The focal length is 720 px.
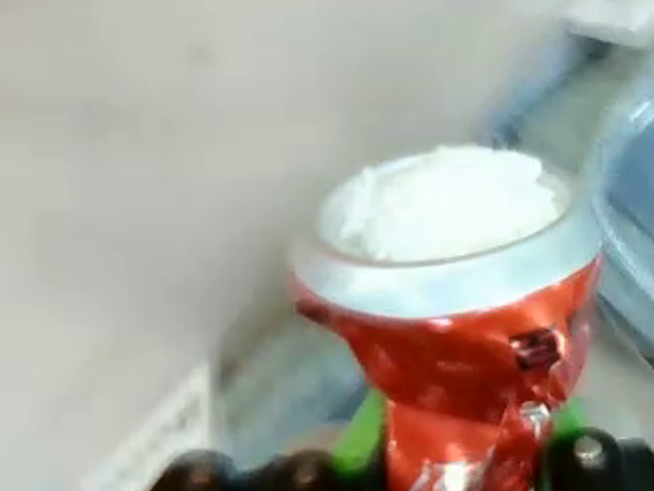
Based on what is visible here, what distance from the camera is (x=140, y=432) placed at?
361 mm

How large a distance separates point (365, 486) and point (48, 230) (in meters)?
0.278

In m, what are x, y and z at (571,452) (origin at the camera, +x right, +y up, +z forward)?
(0.038, -0.034, 0.108)

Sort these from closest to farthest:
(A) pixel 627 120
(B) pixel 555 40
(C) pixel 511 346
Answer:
(C) pixel 511 346 → (A) pixel 627 120 → (B) pixel 555 40

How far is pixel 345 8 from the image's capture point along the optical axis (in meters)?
0.323

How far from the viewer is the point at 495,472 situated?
0.372 ft

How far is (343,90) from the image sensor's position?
0.329m

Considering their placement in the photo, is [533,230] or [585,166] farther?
[585,166]

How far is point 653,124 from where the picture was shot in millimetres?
312

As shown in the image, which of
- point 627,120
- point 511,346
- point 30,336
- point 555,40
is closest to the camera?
point 511,346

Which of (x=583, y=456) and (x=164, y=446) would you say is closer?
(x=583, y=456)

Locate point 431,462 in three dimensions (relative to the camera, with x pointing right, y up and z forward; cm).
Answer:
(1.7, -3.6, 11.6)

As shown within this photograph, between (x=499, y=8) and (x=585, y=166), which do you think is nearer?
(x=585, y=166)

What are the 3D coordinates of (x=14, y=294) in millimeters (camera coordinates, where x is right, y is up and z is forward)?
(-164, -27, 356)

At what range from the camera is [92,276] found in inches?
13.82

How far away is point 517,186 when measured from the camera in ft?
0.385

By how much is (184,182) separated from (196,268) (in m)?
0.041

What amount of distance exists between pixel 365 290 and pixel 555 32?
25.4 centimetres

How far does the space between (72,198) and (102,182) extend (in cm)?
1.8

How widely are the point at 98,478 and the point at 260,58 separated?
0.234 m

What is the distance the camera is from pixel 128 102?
0.337 m

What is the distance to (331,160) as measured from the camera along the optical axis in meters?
0.334

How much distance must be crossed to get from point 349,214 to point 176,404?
0.264 m
